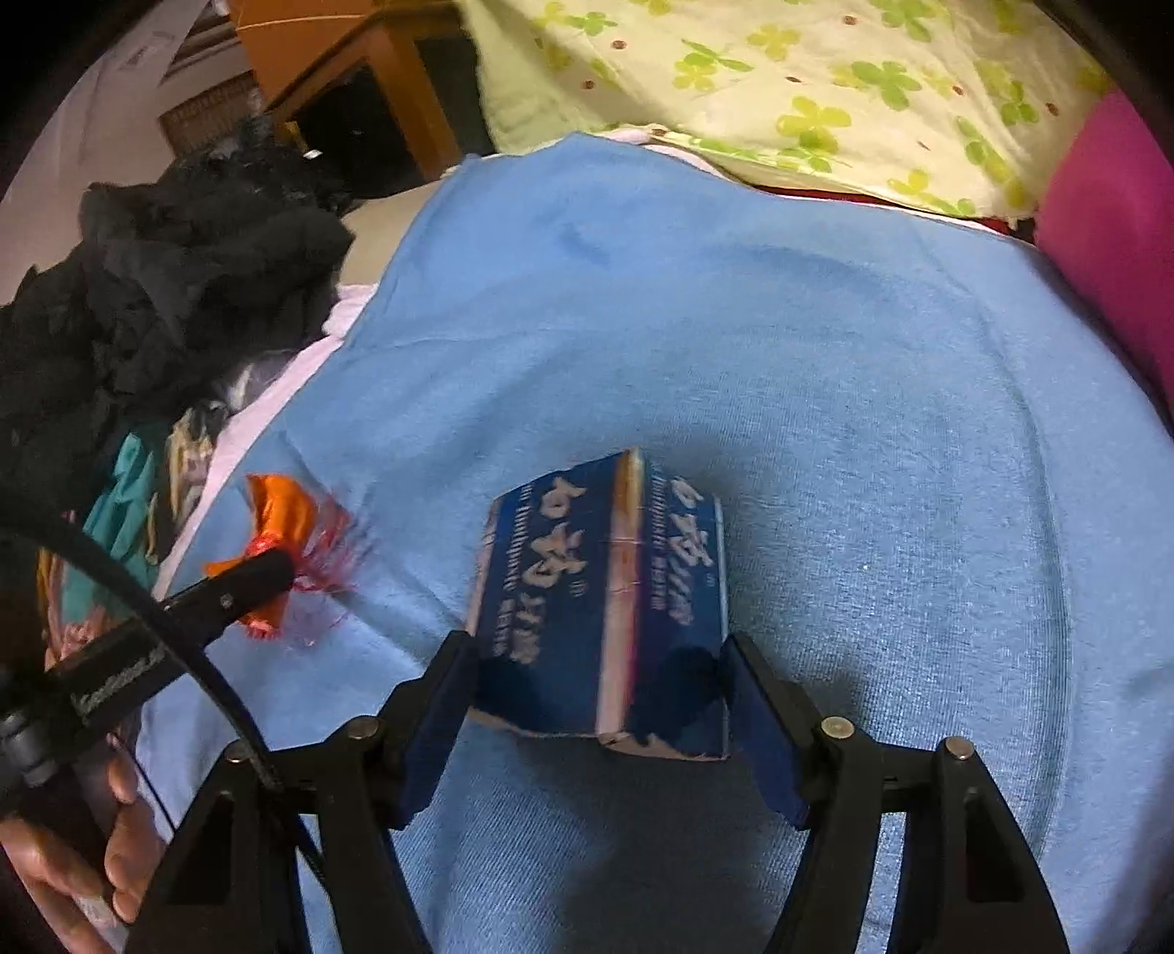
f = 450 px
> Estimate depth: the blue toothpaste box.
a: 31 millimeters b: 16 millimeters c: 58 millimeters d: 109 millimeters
d
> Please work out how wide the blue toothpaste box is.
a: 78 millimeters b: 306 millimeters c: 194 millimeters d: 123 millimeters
a
